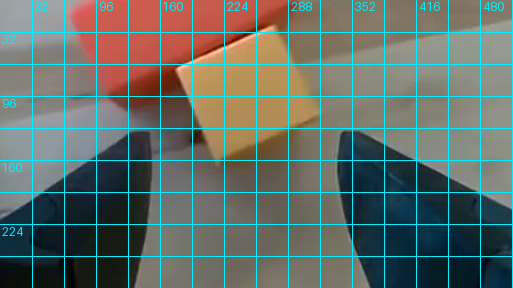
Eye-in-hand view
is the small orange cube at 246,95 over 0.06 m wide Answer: No.
